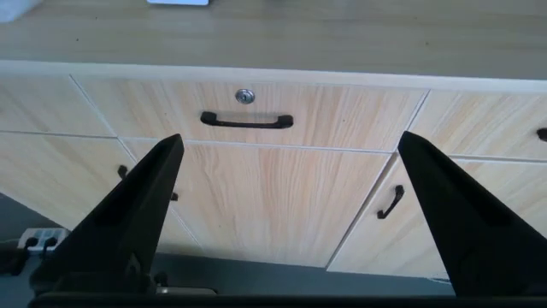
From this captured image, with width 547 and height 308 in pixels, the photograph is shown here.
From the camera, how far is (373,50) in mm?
344

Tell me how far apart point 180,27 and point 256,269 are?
0.916 m

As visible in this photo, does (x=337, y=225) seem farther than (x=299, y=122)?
Yes

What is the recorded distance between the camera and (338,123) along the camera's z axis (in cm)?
39.0

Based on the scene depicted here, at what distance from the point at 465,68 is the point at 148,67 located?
376mm

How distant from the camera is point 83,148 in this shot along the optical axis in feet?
1.621

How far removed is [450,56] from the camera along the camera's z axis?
1.106ft

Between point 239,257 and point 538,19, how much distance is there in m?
0.983

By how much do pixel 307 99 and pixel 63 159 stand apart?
48.9 cm

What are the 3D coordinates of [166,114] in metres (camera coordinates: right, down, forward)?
(-0.152, -0.057, 0.397)

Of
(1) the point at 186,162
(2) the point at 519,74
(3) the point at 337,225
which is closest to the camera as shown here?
(2) the point at 519,74

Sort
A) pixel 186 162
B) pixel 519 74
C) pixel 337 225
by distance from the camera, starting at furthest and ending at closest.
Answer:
pixel 337 225 > pixel 186 162 > pixel 519 74

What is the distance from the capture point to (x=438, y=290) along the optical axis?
3.363ft

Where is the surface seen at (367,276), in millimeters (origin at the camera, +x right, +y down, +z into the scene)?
(361, 467, 1048)

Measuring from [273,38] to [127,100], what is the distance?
0.216 metres

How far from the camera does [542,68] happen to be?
1.057 ft

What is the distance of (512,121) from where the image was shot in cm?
36.4

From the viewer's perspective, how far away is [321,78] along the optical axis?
32.7cm

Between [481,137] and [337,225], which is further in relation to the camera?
[337,225]

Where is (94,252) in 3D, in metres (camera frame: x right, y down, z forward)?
(-0.044, 0.024, 0.068)

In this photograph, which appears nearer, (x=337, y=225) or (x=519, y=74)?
(x=519, y=74)

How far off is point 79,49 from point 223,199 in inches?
15.11

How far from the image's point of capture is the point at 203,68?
0.327 m
